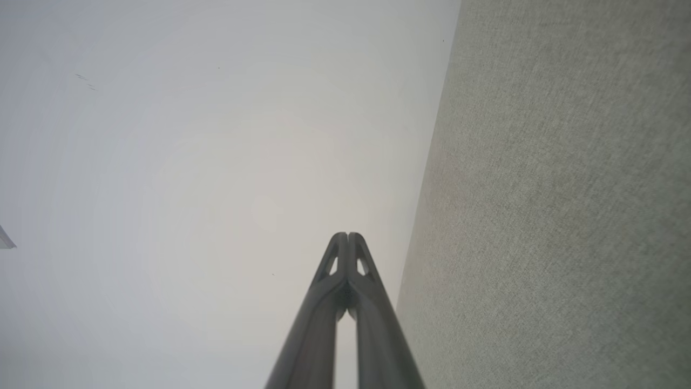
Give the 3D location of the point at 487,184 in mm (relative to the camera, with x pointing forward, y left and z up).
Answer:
(217, -118, 9)

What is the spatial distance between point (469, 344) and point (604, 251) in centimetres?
16.9

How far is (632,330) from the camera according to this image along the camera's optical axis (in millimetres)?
110

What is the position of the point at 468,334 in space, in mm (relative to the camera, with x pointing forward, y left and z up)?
(251, -118, -133)

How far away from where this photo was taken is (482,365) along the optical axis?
0.23 metres

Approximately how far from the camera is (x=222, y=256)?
1.885 ft

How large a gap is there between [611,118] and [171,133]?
58.0cm

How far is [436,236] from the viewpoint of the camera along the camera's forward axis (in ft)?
1.10

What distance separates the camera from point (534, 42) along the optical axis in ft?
0.55

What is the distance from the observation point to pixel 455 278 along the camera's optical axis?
27.7 centimetres

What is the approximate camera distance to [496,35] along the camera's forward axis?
0.21 m

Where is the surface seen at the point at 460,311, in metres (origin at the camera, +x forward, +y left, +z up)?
(0.268, -0.117, -0.118)

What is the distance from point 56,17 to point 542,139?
0.69 m

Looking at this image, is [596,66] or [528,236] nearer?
[596,66]

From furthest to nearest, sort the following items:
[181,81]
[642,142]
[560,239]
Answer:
[181,81] → [560,239] → [642,142]

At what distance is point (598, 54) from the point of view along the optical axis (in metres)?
0.12

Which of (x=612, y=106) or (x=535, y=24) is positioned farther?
(x=535, y=24)

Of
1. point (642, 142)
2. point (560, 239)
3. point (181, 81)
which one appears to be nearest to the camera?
point (642, 142)

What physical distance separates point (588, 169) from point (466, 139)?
13.4 centimetres

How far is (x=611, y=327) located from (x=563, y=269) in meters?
0.03

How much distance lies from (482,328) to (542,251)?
10.3 centimetres

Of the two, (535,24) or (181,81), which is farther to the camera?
(181,81)

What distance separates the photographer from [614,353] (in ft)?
0.39
